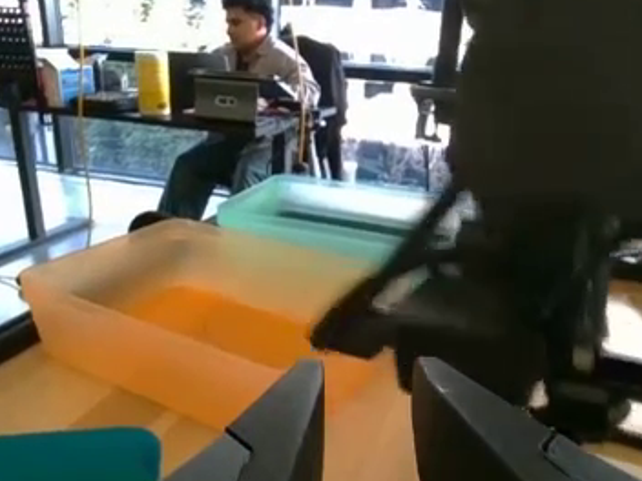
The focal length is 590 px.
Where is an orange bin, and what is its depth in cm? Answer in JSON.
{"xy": [177, 310], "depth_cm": 55.8}
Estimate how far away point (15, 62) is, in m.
2.219
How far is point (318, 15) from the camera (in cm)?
314.4
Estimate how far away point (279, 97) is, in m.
2.193
